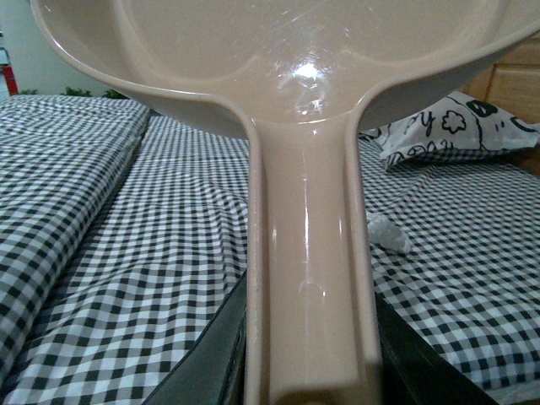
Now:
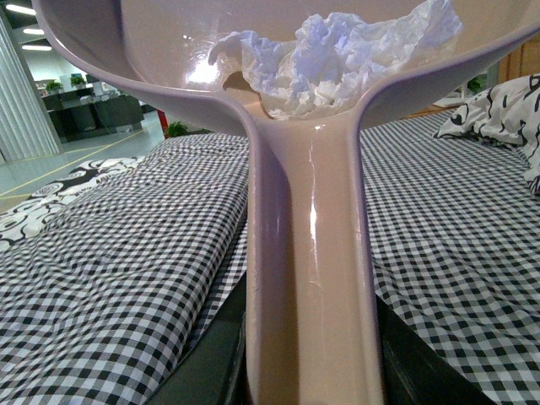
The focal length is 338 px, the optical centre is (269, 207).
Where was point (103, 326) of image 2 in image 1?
out of view
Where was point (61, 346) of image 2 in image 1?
out of view
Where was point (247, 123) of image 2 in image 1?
moved
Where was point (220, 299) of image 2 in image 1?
[96, 249]
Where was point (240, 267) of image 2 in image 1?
[118, 221]
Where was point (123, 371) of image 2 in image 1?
out of view
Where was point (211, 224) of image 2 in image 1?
[85, 173]
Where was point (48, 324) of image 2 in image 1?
out of view
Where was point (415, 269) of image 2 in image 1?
hidden
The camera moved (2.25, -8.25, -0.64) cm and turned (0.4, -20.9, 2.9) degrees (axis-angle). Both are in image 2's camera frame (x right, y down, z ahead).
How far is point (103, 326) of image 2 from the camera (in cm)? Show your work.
Match in image 1: out of view, so can't triangulate
Estimated depth: about 43.2 cm
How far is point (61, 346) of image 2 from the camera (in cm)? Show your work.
Match in image 1: out of view, so can't triangulate
Estimated depth: about 42.6 cm
